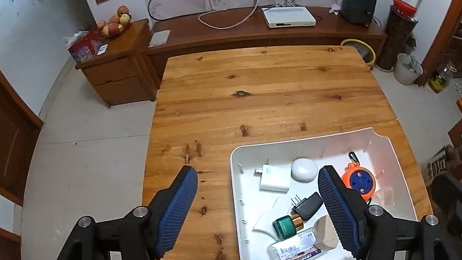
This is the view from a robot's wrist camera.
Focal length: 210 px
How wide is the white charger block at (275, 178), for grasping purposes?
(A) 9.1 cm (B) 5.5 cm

(B)

